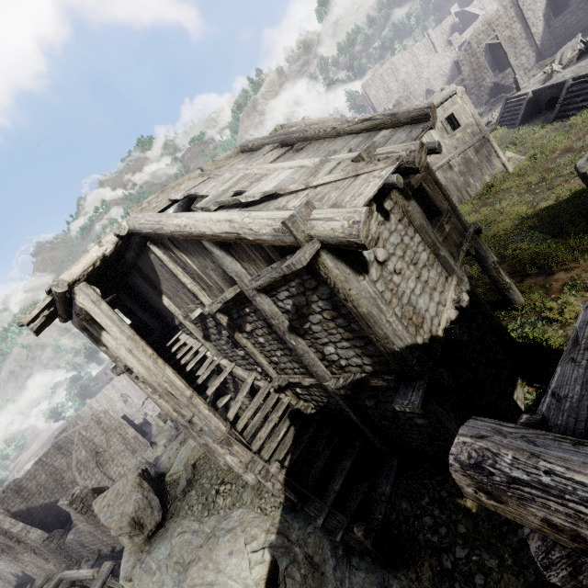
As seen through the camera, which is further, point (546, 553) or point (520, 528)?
point (520, 528)

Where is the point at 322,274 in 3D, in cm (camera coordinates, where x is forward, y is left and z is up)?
(464, -46, 31)

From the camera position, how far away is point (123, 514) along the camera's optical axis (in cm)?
1198

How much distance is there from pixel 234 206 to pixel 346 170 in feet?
7.60

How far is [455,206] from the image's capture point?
7664 mm

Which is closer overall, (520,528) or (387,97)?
(520,528)

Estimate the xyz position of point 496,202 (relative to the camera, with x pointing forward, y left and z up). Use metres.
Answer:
(14.77, -10.18, 4.59)

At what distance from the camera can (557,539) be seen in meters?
1.15

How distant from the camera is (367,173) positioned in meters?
5.32

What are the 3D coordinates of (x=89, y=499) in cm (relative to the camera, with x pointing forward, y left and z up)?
(2016, 1401, -1408)

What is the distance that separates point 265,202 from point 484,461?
207 inches

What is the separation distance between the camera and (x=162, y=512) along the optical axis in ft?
40.3

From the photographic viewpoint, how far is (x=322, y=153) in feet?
23.6

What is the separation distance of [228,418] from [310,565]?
414 centimetres

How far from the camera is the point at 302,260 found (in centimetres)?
402

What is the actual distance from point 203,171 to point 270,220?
17.5 feet

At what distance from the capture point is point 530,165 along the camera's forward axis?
1526 cm

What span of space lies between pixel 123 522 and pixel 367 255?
14190 millimetres

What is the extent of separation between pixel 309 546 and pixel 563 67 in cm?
3071

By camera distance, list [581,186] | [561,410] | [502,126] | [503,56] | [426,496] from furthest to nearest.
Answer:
1. [503,56]
2. [502,126]
3. [581,186]
4. [426,496]
5. [561,410]

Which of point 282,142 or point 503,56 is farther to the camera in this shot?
point 503,56

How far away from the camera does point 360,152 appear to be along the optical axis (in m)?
5.73

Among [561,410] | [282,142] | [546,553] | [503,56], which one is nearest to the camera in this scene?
[561,410]
